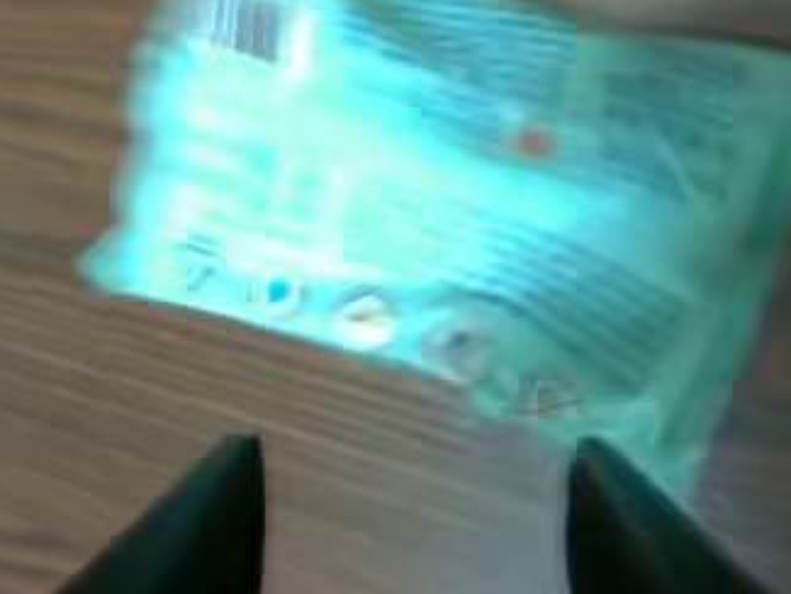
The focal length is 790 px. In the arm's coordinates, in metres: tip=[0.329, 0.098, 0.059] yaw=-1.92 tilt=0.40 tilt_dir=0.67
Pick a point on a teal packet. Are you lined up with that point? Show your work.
Teal packet: at (458, 195)
Going straight down, the gripper lands at: (531, 299)
Gap right in the picture ≈ -0.015 m
Gap up in the picture ≈ 0.020 m
Picture right, in the arm's axes = (cos(yaw), sin(yaw)) = (cos(-1.92), sin(-1.92)) = (-0.342, -0.940)
Picture up, in the arm's axes = (-sin(yaw), cos(yaw)) = (0.940, -0.342)
Move = gap right · picture right + gap up · picture up = -0.015 · (-0.342, -0.940) + 0.020 · (0.940, -0.342) = (0.024, 0.007) m
Goal = tip + move = (0.329, 0.098) + (0.024, 0.007) = (0.353, 0.105) m
Distance to move = √(0.024² + 0.007²) = 0.025 m
Lined up (within 0.02 m)? 0.025 ≥ 0.02, so no
